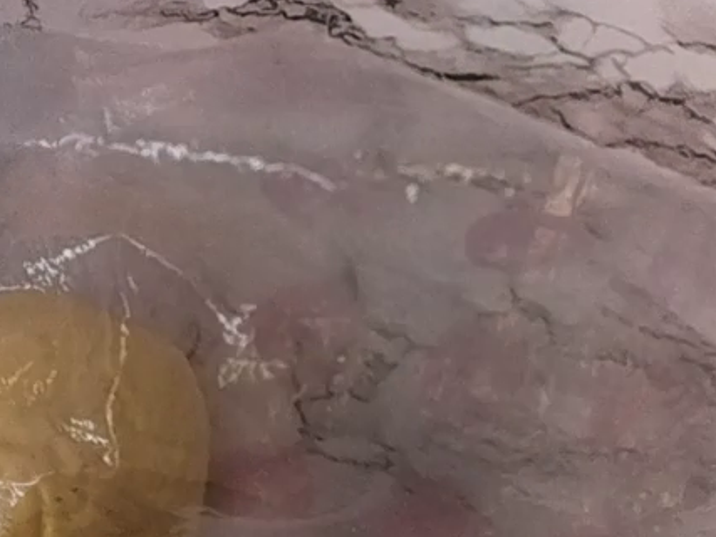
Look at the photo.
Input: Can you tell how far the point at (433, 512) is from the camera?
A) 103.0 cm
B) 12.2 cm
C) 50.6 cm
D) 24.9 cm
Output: B
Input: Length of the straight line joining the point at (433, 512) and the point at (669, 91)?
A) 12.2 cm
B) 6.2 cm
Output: A
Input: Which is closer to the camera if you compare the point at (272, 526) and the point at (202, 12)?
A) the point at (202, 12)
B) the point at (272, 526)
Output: B
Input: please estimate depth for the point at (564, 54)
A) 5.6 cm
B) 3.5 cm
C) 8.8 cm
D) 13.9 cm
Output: D
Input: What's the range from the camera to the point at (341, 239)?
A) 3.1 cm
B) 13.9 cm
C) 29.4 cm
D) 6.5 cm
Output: B
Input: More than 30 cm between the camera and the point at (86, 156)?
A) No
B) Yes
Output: A
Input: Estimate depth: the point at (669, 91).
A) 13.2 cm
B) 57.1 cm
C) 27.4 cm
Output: A
